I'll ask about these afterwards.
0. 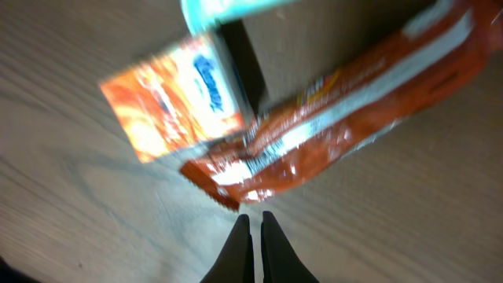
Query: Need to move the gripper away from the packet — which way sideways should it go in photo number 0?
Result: left
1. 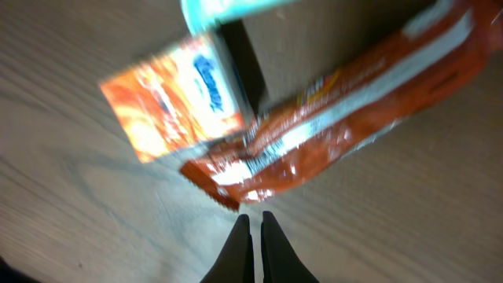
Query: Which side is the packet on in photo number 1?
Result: right
